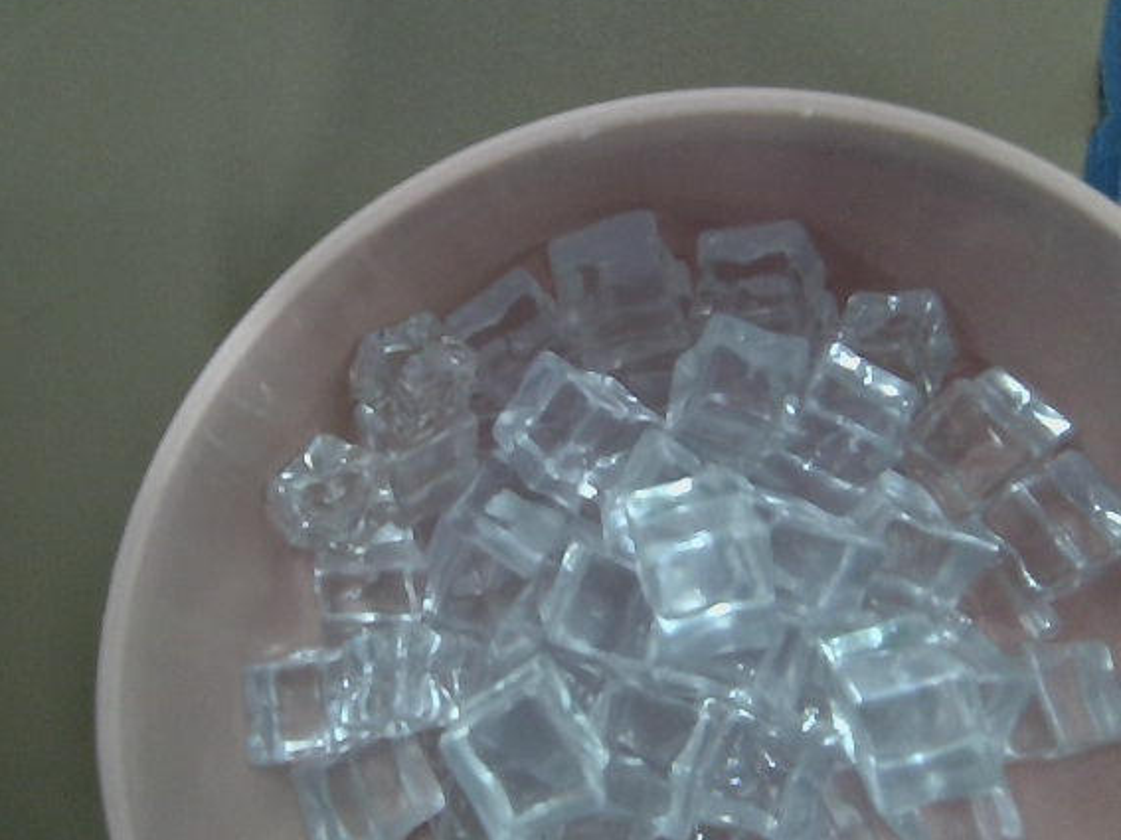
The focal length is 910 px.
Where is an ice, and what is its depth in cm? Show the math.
Pixel: (366, 797)
Endpoints: (305, 821), (438, 783)
Span in pixels = sqrt((438 - 305)^2 + (821 - 783)^2) = 138 px
Actual span: about 2.9 cm
Depth = focal length * actual span / span in pixels = 910 * 2.9 / 138 = 19.1 cm
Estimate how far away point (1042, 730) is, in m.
0.18
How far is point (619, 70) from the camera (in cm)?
22.7
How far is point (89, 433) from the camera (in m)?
0.24
